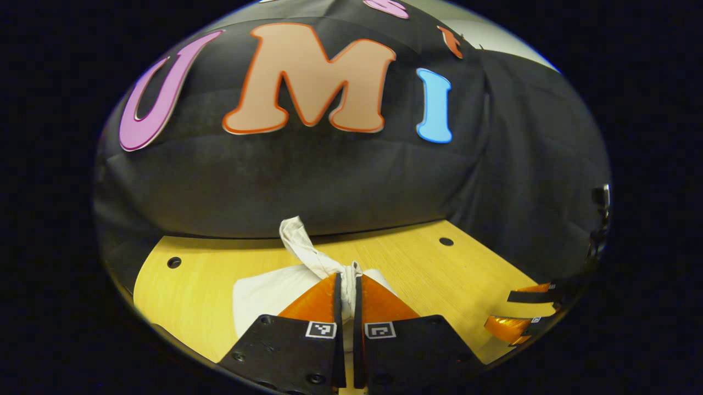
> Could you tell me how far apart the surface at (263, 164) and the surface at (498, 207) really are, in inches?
~33.1 in
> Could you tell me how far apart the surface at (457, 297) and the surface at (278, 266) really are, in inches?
~16.9 in
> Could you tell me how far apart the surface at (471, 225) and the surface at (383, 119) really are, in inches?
~27.2 in
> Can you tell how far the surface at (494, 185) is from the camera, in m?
~0.570 m
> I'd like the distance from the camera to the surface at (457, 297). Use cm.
~27.1 cm
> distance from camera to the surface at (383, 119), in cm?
~33.8 cm
